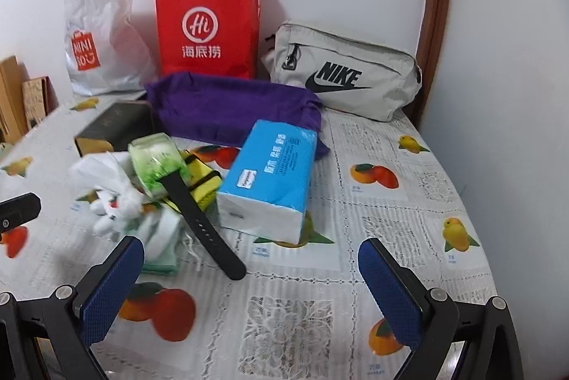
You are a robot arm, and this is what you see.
Tell me the width of the blue tissue pack in the real world. Give it in inches. Digits only.
3
Give me the depth of the blue tissue pack. Give it in inches. Digits only.
10
Give me the range from the camera to the black strap at (196, 219). Give it in inches. Digits only.
10
Range to the purple towel? Give it in inches. Digits only.
19
